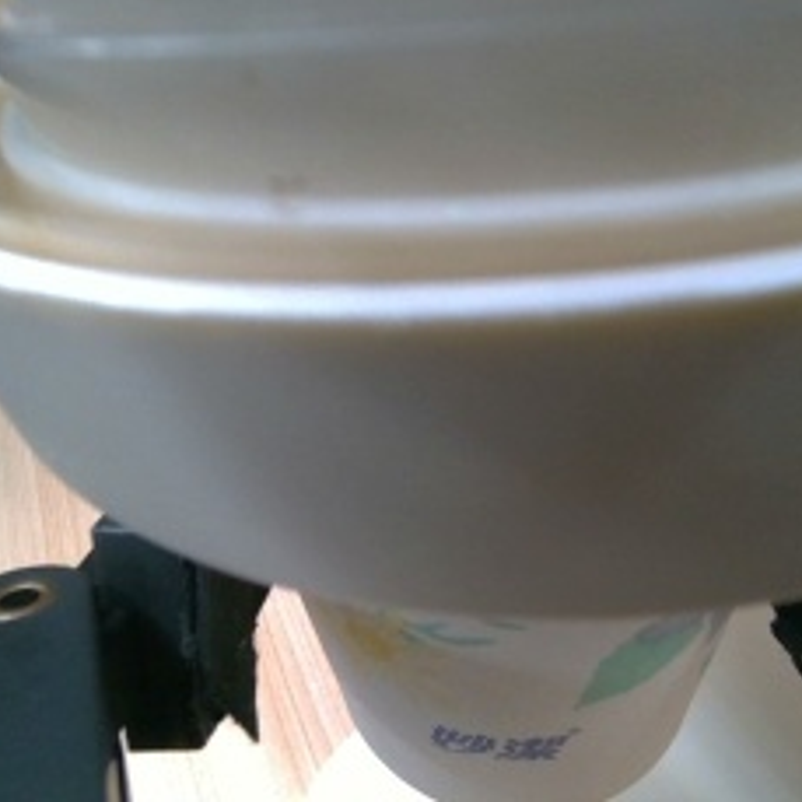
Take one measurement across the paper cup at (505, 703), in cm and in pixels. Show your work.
Actual span ≈ 3.9 cm
Edge pixels: (348, 698), (684, 710)
Apparent span = √((684 - 348)² + (710 - 698)²) = 336 px
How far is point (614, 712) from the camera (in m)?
0.08
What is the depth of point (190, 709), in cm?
7.2
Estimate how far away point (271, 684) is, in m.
0.22
